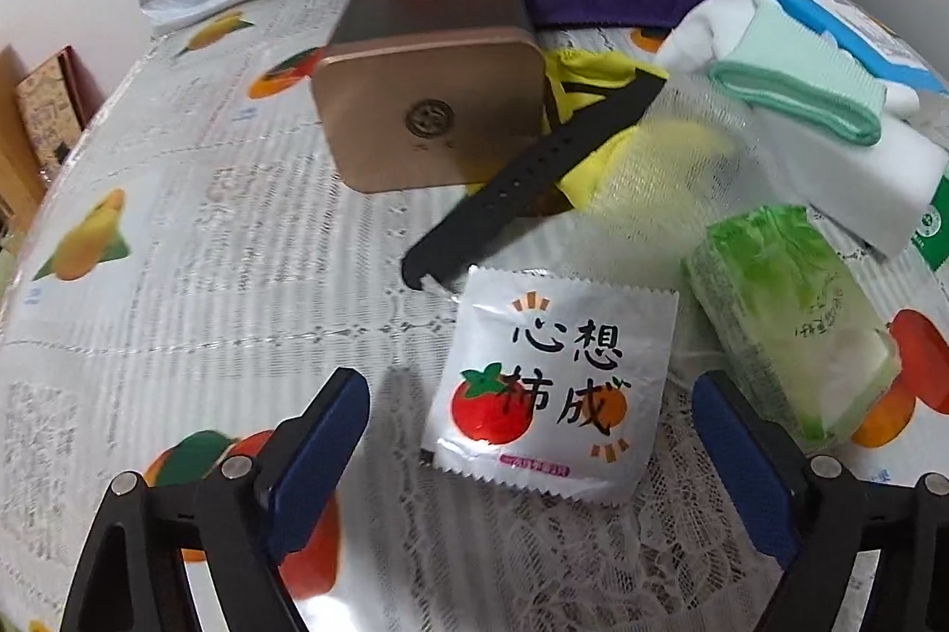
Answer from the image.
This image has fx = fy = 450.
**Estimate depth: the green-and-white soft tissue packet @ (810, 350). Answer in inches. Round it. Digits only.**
4

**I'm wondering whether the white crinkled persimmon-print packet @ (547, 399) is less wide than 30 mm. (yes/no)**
no

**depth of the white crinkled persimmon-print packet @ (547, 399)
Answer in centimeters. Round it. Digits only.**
11

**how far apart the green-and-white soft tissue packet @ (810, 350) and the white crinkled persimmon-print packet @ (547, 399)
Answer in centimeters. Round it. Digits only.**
8

